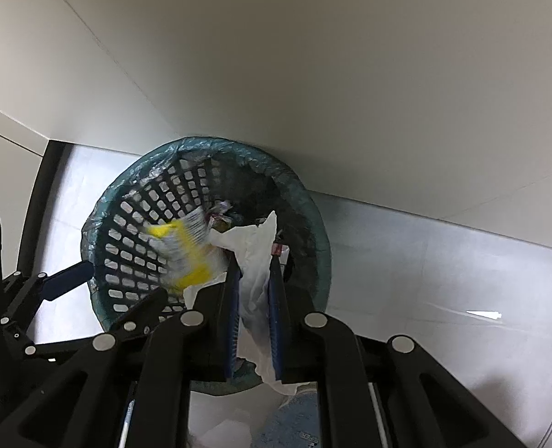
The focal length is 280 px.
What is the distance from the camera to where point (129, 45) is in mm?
145

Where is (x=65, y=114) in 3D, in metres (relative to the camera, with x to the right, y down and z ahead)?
(-0.302, -0.152, 0.303)

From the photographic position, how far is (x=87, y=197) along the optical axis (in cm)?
57.3

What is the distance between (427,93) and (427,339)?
0.520 meters

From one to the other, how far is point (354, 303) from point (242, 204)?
27.8 cm

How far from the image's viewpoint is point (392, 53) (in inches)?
4.57

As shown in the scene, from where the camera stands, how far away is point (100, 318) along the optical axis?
27.6cm

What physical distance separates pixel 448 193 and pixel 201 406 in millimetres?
599

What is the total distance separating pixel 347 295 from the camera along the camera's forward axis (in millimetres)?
509

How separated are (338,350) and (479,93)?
154 millimetres

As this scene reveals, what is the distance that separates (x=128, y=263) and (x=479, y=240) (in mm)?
657

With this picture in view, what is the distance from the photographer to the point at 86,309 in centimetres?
54.6

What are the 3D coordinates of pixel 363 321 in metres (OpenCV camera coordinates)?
(0.167, 0.187, 0.502)

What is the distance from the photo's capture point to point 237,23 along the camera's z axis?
0.119 metres

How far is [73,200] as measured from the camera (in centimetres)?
57.4

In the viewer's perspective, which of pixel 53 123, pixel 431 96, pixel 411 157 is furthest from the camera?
pixel 53 123

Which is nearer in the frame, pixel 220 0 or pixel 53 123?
pixel 220 0

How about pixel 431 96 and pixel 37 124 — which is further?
pixel 37 124

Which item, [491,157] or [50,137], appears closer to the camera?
[491,157]

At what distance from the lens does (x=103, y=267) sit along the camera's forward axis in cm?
30.0

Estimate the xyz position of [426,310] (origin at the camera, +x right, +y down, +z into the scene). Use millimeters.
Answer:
(301, 178, 495)

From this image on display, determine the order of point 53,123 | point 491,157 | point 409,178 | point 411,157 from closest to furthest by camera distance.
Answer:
point 491,157 → point 411,157 → point 409,178 → point 53,123

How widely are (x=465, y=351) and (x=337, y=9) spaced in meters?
0.666
